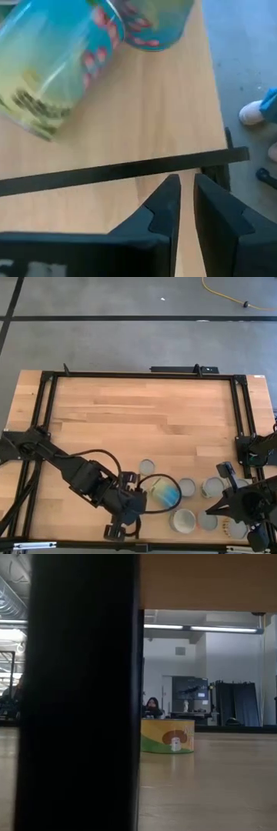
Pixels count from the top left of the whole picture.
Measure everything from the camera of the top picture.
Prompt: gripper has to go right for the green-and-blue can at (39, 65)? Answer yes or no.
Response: No.

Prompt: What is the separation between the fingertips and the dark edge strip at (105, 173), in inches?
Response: 3.1

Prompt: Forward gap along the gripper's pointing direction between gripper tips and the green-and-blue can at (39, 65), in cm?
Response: 5.7

